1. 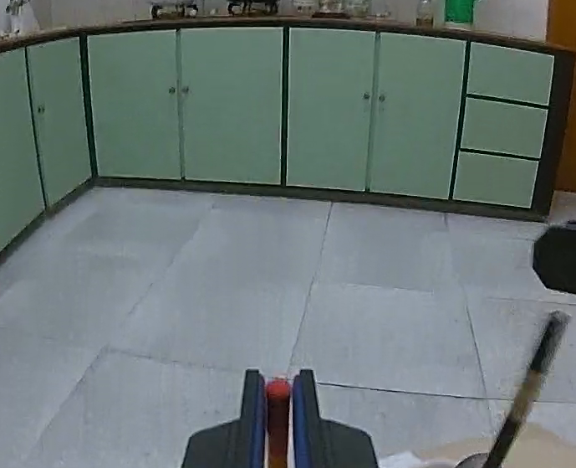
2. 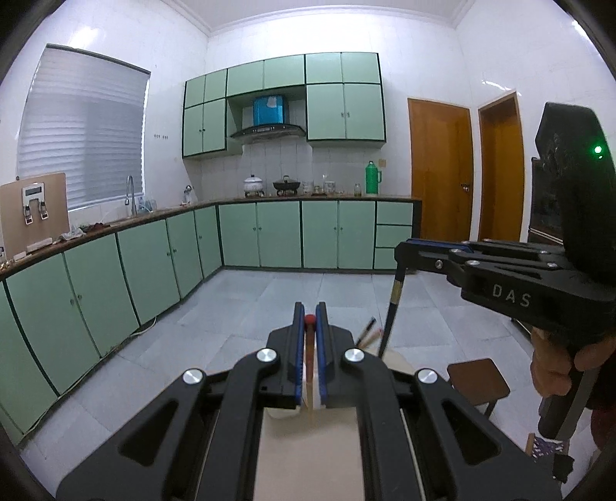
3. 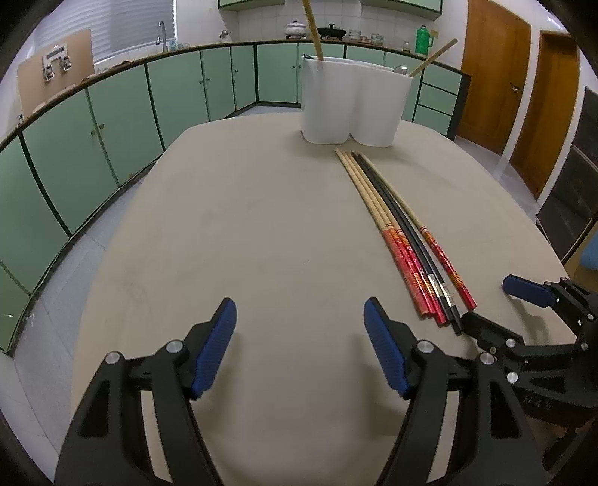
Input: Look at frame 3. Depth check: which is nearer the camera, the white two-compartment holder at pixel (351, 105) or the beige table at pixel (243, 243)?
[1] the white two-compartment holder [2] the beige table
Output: [2]
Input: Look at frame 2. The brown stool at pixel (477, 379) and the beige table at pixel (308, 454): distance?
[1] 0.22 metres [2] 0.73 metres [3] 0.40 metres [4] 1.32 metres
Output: [2]
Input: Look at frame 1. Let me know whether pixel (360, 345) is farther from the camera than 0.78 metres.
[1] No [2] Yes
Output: [2]
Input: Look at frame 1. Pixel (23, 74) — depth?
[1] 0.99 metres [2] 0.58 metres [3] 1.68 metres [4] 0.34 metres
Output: [3]
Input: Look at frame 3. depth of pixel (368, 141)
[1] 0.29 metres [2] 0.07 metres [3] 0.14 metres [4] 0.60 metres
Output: [1]
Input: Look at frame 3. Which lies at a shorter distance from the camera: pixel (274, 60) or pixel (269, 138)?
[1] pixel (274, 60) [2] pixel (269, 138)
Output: [2]
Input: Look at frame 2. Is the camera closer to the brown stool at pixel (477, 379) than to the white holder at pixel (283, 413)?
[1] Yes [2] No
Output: [2]
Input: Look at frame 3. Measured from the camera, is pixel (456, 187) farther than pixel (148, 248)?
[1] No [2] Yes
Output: [2]
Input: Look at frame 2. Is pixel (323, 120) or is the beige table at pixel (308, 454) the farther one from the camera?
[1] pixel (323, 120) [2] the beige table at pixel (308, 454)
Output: [1]
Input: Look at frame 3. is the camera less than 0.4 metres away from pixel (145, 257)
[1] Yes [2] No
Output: [1]
